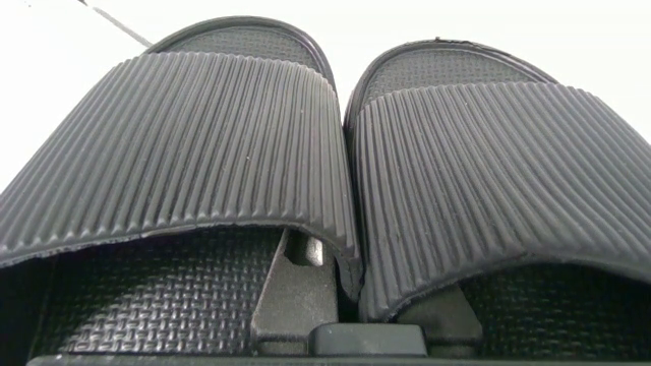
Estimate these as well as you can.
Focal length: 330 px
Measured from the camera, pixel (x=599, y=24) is 32cm away.
